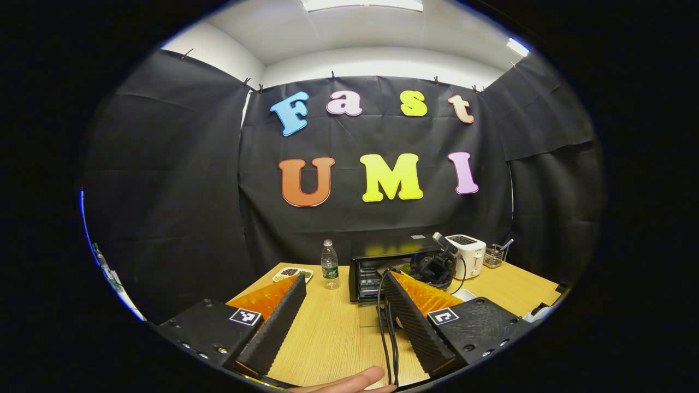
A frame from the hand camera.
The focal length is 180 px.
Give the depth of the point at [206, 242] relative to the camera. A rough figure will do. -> Depth: 60 centimetres.
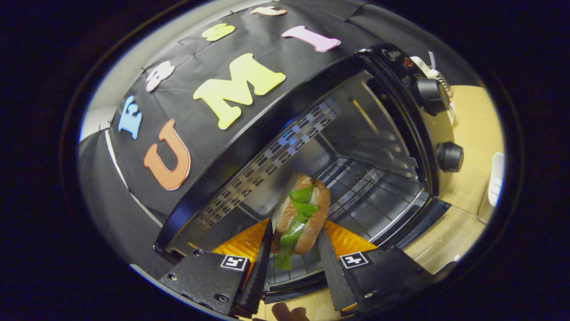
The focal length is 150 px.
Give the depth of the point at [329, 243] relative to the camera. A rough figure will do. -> Depth: 8 centimetres.
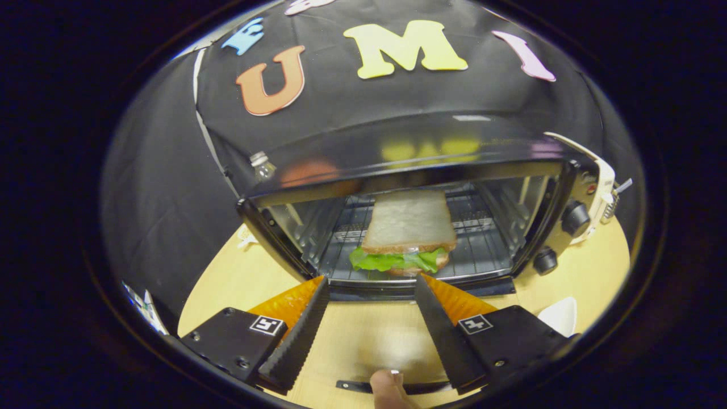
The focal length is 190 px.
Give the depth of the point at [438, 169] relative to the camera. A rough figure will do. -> Depth: 10 centimetres.
